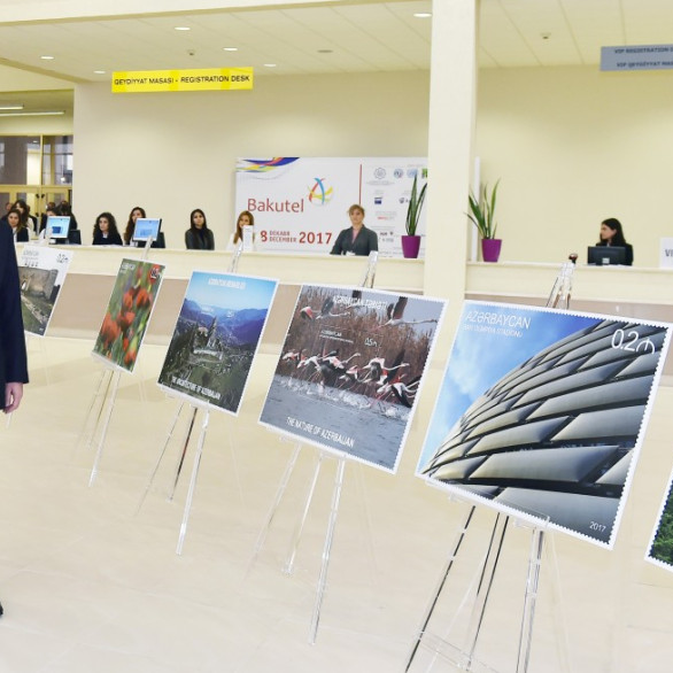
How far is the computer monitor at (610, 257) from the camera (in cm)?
1053.1
